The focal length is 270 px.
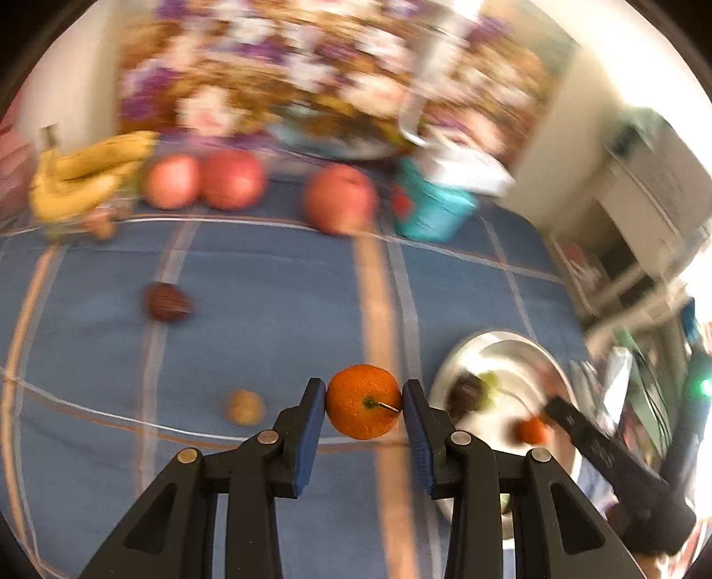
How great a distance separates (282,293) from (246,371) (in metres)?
0.078

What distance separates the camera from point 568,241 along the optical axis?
487 millimetres

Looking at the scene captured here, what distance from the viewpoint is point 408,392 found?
0.109 m

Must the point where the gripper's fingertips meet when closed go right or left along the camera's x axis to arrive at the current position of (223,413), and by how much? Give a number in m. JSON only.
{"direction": "left", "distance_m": 0.105}

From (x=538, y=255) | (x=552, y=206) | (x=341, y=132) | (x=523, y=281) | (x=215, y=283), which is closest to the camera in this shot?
(x=215, y=283)

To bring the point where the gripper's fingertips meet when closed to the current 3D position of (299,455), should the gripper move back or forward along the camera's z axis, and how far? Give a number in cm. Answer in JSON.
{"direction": "back", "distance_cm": 6.0}

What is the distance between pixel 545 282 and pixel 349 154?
37.8 centimetres

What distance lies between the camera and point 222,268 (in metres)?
0.235

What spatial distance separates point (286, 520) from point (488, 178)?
392mm

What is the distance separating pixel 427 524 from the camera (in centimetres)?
17.9

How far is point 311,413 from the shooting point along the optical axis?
0.090 m

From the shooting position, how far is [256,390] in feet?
0.649

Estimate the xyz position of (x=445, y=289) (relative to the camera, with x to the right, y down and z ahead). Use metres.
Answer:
(0.097, -0.027, 0.302)

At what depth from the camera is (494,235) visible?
40.5 cm

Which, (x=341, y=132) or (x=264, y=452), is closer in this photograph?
(x=264, y=452)

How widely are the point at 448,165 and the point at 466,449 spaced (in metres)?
0.267

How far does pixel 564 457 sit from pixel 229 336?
0.391 metres

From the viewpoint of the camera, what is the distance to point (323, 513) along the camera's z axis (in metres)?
0.166

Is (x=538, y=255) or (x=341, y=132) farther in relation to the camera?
(x=538, y=255)

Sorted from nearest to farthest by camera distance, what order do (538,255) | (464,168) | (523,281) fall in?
1. (464,168)
2. (523,281)
3. (538,255)

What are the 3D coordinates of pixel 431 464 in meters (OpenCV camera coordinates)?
(0.020, 0.043, 0.067)

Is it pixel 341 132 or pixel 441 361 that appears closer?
pixel 441 361

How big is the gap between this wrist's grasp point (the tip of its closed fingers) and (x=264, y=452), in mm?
68

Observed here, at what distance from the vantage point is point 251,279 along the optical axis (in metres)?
0.238

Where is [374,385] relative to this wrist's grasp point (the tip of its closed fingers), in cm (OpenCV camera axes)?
(0.6, -0.3, -1.5)

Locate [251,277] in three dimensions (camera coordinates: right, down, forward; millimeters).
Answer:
(-101, -32, 239)

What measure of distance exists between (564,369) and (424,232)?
286 millimetres
